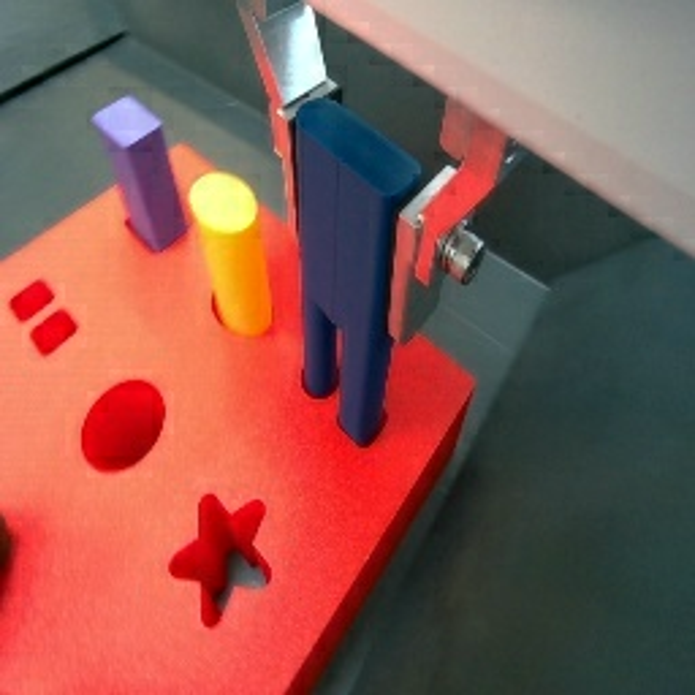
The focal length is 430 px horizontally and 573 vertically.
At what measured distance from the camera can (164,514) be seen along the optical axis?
0.543 ft

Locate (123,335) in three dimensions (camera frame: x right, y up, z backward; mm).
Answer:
(-106, 4, -207)

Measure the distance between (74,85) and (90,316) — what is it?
12.50 inches

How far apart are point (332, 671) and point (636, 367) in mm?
165

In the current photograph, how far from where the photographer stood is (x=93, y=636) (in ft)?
0.475

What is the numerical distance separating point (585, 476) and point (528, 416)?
0.049 metres

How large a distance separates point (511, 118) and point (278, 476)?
0.136 metres

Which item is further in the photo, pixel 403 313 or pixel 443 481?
pixel 443 481

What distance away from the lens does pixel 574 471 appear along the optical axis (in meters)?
0.169

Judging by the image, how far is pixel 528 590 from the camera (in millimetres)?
149

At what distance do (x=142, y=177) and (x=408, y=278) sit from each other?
6.13 inches

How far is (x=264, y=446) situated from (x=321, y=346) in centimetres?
4.1

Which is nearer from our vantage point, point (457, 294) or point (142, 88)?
point (457, 294)

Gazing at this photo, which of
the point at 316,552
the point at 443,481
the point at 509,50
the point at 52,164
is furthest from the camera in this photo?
the point at 52,164

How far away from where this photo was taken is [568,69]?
0.203 feet

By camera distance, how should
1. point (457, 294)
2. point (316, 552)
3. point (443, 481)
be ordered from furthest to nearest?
1. point (457, 294)
2. point (443, 481)
3. point (316, 552)

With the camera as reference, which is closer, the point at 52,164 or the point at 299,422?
the point at 299,422

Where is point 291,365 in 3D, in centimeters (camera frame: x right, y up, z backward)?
(-2.2, -0.6, -20.0)

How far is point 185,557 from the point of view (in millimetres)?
158

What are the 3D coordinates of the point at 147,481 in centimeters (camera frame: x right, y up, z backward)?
(-7.8, -4.1, -17.2)

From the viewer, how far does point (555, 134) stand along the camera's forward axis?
0.067 m

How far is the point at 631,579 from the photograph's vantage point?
0.128m

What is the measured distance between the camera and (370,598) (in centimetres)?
19.7
